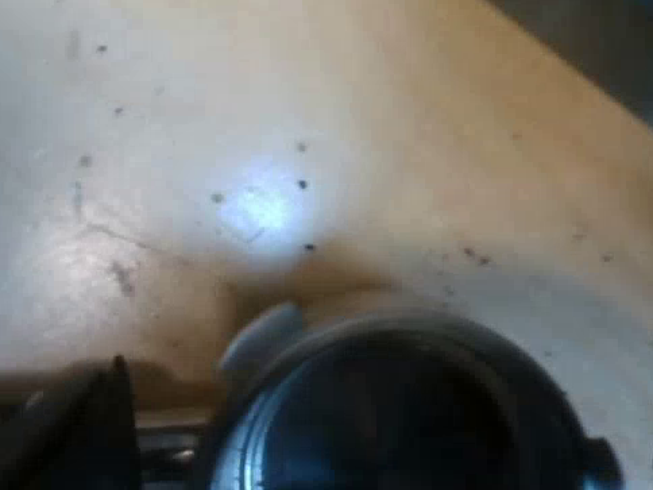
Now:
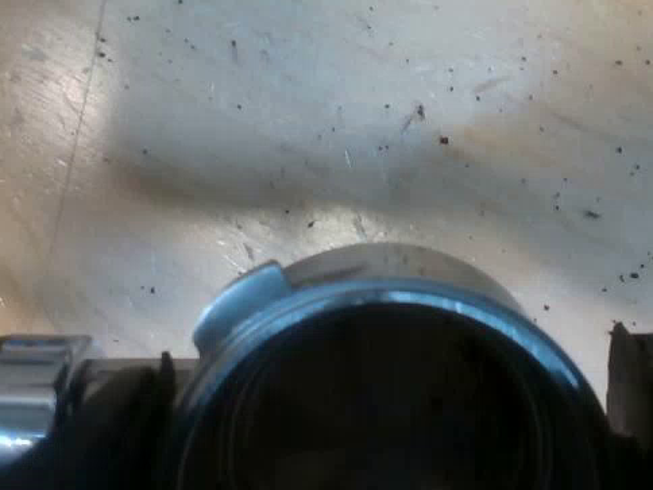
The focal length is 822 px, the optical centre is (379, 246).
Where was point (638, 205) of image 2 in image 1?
out of view
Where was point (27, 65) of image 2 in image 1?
out of view
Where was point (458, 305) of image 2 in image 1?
moved
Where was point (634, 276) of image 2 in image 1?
out of view
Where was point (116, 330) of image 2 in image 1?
out of view
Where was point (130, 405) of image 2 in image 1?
on the gripper
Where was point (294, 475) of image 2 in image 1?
moved
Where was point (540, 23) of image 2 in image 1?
hidden
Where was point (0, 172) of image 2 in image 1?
out of view
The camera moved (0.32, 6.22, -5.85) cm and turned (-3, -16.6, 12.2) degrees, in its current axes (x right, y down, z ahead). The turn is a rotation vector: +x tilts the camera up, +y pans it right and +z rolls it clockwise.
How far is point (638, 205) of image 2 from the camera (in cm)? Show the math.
Match in image 1: out of view, so can't triangulate
Depth by eye ~ 21.2 cm
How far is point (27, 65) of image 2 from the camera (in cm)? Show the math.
Match in image 1: out of view, so can't triangulate
Depth by eye ~ 24.1 cm
